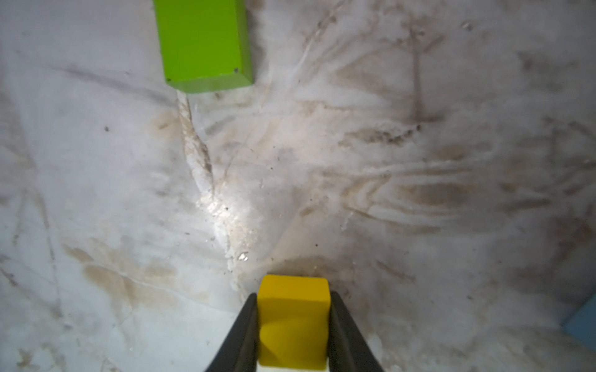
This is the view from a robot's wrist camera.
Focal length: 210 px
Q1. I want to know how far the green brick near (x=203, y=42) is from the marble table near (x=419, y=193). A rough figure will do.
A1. roughly 100 mm

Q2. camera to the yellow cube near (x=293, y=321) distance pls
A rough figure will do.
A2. It's roughly 82 mm from the lens.

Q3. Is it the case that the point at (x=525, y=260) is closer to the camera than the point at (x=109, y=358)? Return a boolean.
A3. true

